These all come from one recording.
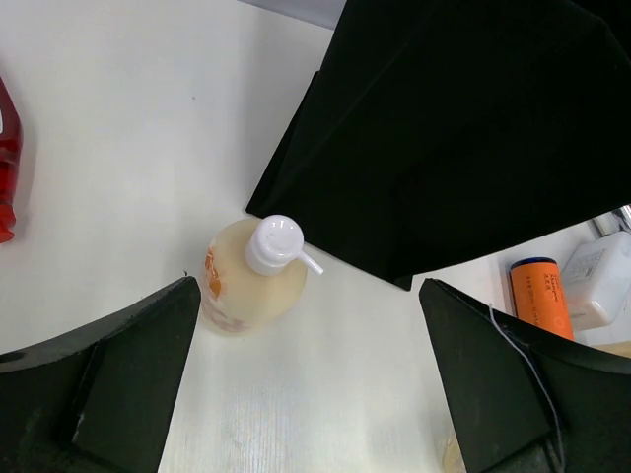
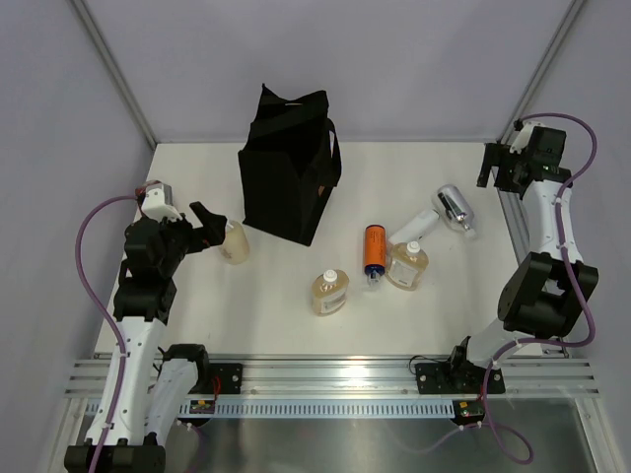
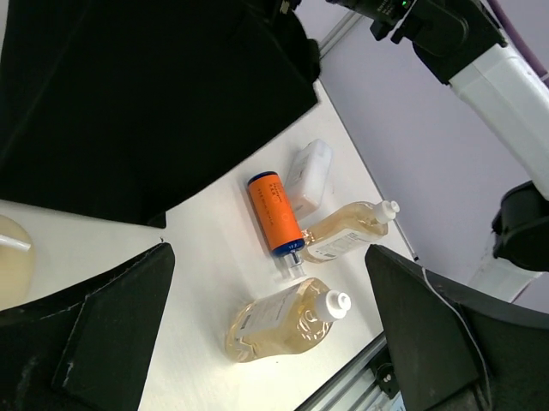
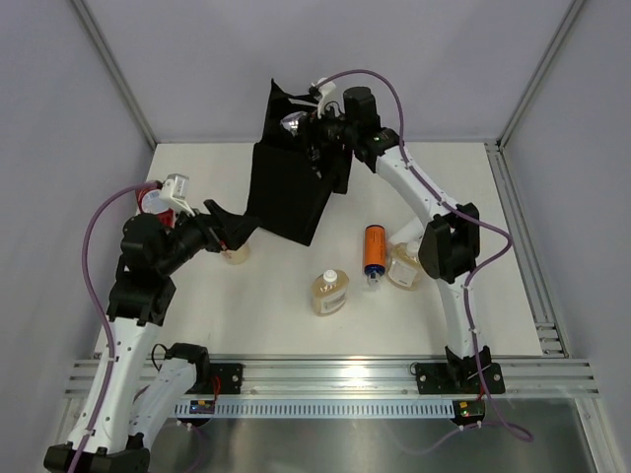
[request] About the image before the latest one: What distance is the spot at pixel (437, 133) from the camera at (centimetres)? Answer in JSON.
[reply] {"result_cm": 81}
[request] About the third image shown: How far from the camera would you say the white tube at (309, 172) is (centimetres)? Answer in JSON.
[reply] {"result_cm": 59}
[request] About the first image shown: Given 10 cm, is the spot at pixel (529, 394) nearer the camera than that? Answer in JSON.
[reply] {"result": true}
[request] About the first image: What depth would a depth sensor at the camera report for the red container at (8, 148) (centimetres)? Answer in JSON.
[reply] {"result_cm": 32}
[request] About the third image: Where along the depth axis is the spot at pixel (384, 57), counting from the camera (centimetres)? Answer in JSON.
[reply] {"result_cm": 87}
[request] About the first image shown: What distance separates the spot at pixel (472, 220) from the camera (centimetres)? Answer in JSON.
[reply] {"result_cm": 34}
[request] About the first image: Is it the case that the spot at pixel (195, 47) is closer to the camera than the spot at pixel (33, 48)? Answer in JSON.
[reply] {"result": false}
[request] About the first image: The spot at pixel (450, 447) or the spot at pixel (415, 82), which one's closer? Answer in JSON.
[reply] {"result": "spot at pixel (415, 82)"}
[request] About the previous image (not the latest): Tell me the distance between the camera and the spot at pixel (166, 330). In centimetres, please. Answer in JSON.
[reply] {"result_cm": 40}
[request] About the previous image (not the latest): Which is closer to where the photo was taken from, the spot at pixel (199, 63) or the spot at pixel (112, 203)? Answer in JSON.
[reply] {"result": "spot at pixel (199, 63)"}
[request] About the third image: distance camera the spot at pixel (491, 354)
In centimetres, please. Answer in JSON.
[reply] {"result_cm": 7}
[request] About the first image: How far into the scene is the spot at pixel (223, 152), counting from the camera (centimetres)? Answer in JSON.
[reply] {"result_cm": 43}
